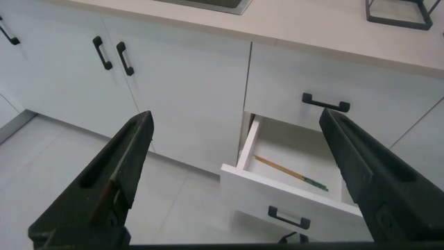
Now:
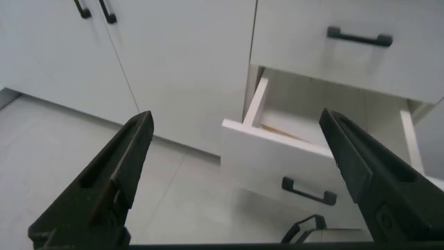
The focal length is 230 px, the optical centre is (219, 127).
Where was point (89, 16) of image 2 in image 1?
[111, 67]
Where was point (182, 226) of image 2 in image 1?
[187, 236]
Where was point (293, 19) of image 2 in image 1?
[276, 85]
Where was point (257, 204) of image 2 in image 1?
[251, 217]
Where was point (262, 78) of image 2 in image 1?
[254, 121]
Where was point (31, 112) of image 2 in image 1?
[49, 131]
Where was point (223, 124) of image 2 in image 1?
[222, 168]
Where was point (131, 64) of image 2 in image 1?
[144, 103]
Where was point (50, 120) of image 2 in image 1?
[66, 139]
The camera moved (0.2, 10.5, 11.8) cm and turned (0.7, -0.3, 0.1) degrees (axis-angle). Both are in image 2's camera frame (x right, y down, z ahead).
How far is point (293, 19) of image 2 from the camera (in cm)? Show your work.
Match in image 1: (276, 85)
Lens distortion: small
Corrected for the turn = (276, 85) rotated by (-0.7, 0.3, -0.1) degrees = (277, 88)
Shift in y = 88 - 19 = 69 px
Pixels from centre = 88 - 127 = -39 px
Depth = (focal length × move down - pixels from centre × move ahead) / shift = (230 × 10.5 - (-39) × 11.8) / 69 = (2415 - (-460.2)) / 69 = 2875.2 / 69 = 41.7 cm
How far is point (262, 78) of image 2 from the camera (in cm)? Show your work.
Match in image 1: (254, 121)
Lens distortion: small
Corrected for the turn = (254, 121) rotated by (-0.7, 0.3, -0.1) degrees = (255, 124)
Shift in y = 124 - 78 = 46 px
Pixels from centre = 124 - 127 = -3 px
Depth = (focal length × move down - pixels from centre × move ahead) / shift = (230 × 10.5 - (-3) × 11.8) / 46 = (2415 - (-35.4)) / 46 = 2450.4 / 46 = 53.3 cm
